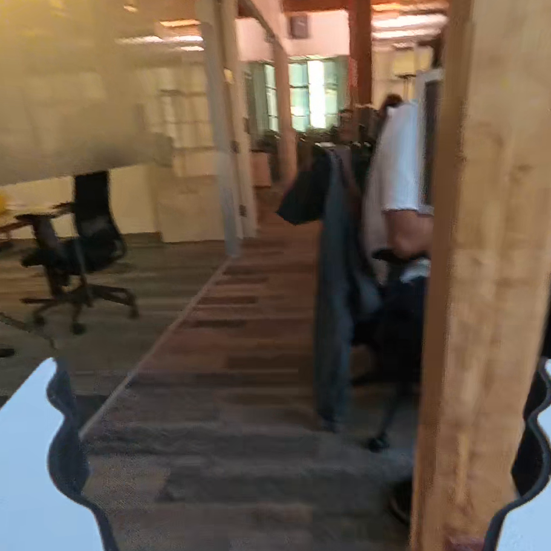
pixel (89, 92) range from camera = 238 centimeters
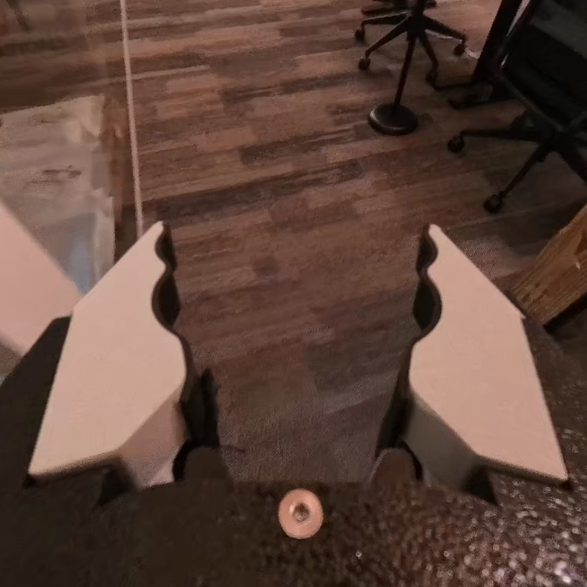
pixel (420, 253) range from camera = 12 centimeters
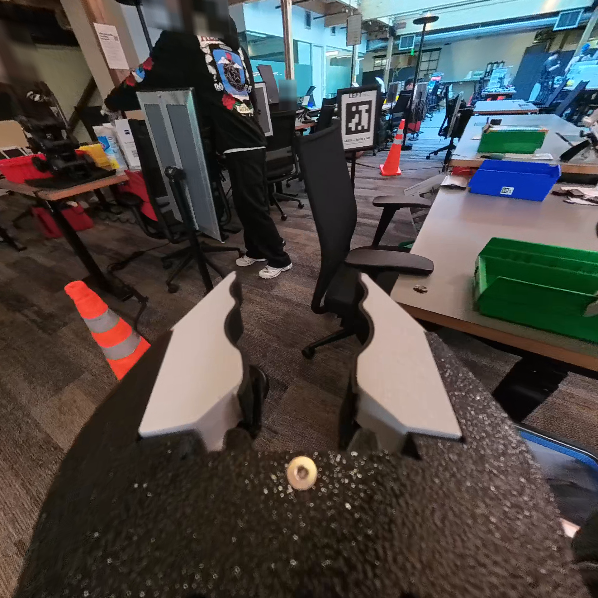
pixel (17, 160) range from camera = 145 centimeters
